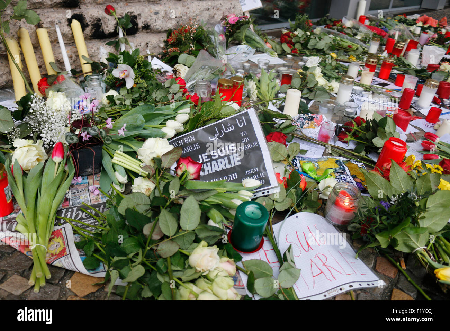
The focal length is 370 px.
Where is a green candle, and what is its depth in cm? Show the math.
Position in the image: (249, 226)
Endpoints: (241, 251), (255, 202)
Span in the image = sqrt((255 - 241)^2 + (251 - 202)^2) = 51 px
True span: about 10.1 cm
Distance = focal length * true span / span in the image = 370 * 10.1 / 51 = 73.3 cm
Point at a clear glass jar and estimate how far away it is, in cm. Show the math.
Position in the image: (342, 204)
Endpoints: (333, 224), (351, 184)
Span in the image = sqrt((351 - 333)^2 + (224 - 184)^2) = 44 px
True span: about 10.0 cm
Distance = focal length * true span / span in the image = 370 * 10.0 / 44 = 84.1 cm
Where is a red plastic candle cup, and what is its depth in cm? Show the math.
Position in the image: (391, 152)
Endpoints: (374, 169), (403, 141)
Span in the image = sqrt((403 - 374)^2 + (169 - 141)^2) = 40 px
True span: about 10.3 cm
Distance = focal length * true span / span in the image = 370 * 10.3 / 40 = 95.3 cm
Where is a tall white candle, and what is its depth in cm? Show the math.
Position in the image: (63, 49)
Endpoints: (56, 24), (69, 72)
Span in the image = sqrt((69 - 56)^2 + (72 - 24)^2) = 50 px
True span: about 17.5 cm
Distance = focal length * true span / span in the image = 370 * 17.5 / 50 = 129.5 cm
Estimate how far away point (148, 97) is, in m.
1.131
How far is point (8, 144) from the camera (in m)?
0.929
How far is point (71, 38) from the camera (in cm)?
139.0
